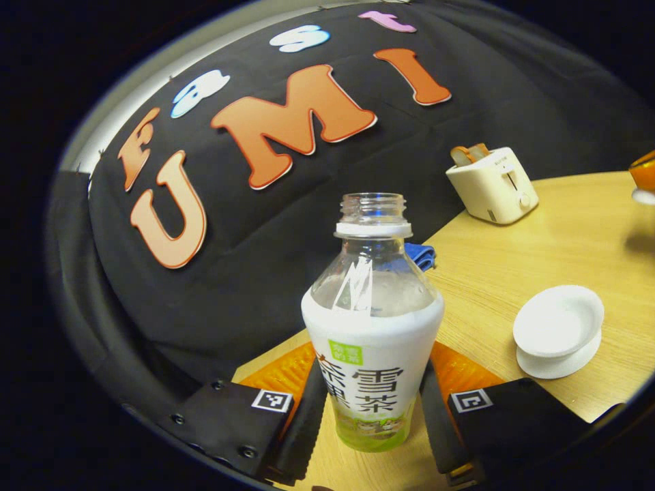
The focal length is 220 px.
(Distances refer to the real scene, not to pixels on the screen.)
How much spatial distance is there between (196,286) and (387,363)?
65.1 cm

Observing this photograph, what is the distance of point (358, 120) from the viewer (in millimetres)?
474

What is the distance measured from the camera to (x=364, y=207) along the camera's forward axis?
0.082 metres

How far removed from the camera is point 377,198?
0.262 ft

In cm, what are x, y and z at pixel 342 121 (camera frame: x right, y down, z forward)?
(2.1, -35.9, 47.6)

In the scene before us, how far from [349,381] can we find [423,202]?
0.568 m

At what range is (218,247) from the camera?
1.791 ft

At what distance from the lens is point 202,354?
1.900ft

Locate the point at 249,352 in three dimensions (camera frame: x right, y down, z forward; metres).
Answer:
(-0.275, 0.389, 0.606)

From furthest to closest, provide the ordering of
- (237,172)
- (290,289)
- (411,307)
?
(290,289)
(237,172)
(411,307)

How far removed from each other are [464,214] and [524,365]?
1.773 ft

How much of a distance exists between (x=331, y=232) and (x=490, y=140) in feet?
1.934

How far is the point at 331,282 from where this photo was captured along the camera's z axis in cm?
8.4

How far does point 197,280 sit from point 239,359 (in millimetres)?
323

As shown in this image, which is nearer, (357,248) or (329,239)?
(357,248)

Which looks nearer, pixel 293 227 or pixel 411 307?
pixel 411 307

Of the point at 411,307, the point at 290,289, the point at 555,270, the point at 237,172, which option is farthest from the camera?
the point at 290,289

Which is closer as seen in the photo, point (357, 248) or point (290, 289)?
point (357, 248)

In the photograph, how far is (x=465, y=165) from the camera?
0.409 m

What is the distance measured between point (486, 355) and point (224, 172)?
0.652 meters

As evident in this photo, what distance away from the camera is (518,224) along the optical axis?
10.97 inches

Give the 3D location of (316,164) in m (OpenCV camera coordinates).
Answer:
(-0.035, -0.226, 0.508)

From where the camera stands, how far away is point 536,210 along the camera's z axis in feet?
0.839
